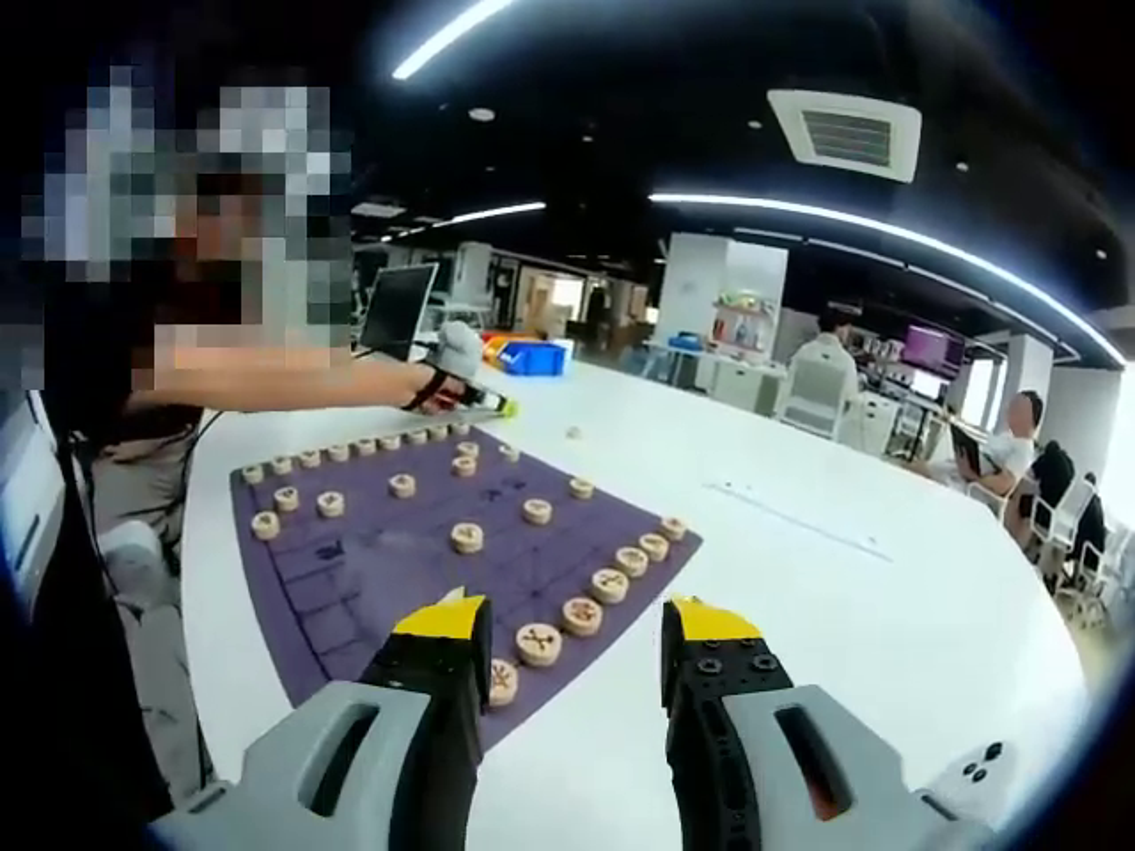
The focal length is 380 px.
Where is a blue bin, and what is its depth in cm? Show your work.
Position in the image: (522, 359)
Opposite edges: (499, 358), (563, 358)
Size in the image = 563 - 499 = 64 px
True size ≈ 17.6 cm
Distance from the camera = focal length · true size / size in the image = 380 · 17.6 / 64 = 104.5 cm
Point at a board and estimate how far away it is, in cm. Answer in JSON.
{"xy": [332, 584], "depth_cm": 21.2}
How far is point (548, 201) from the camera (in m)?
4.380
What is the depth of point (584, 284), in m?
5.300
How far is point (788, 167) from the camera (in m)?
2.168
